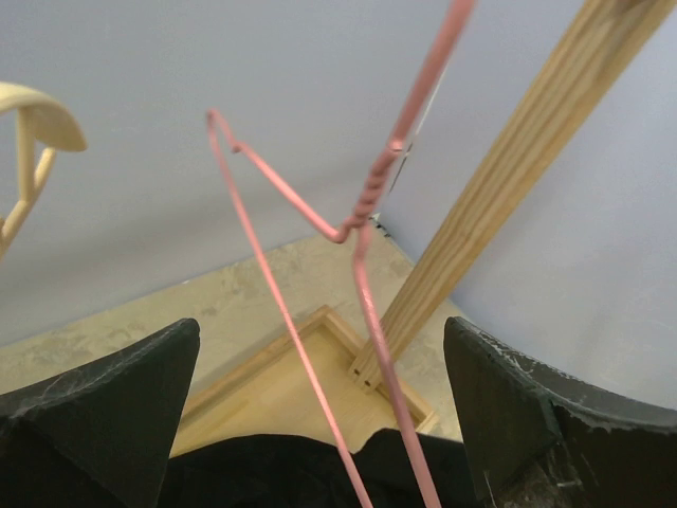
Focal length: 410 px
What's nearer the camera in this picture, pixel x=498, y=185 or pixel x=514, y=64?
pixel x=498, y=185
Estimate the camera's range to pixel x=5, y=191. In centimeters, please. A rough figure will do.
40 centimetres
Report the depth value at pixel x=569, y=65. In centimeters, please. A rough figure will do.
28 centimetres
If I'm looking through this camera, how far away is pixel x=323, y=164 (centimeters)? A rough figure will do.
70 centimetres
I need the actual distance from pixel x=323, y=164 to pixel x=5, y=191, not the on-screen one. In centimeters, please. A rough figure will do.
43 centimetres
